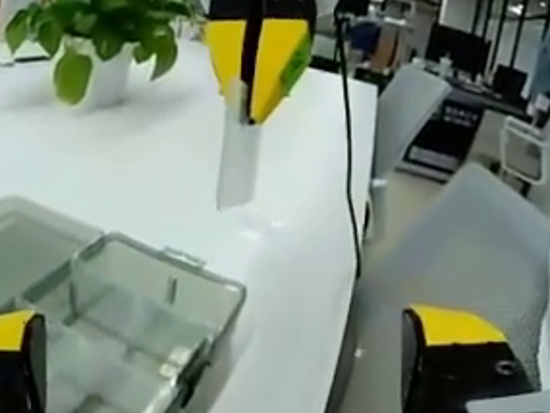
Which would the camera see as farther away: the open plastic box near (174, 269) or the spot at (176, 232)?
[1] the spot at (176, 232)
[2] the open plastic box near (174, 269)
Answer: 1
